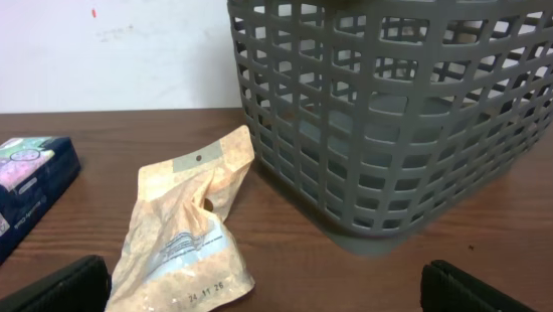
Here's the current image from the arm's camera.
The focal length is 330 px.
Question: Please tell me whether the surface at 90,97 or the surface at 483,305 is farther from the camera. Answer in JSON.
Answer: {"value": "surface at 90,97"}

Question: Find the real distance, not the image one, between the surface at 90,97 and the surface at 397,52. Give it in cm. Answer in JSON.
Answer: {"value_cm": 56.9}

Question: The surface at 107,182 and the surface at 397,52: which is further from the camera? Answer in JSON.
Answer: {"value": "surface at 107,182"}

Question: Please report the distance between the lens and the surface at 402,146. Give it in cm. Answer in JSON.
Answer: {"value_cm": 22.7}

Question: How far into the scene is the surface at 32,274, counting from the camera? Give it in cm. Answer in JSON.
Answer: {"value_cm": 28.3}

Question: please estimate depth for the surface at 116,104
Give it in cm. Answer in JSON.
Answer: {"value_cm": 59.3}

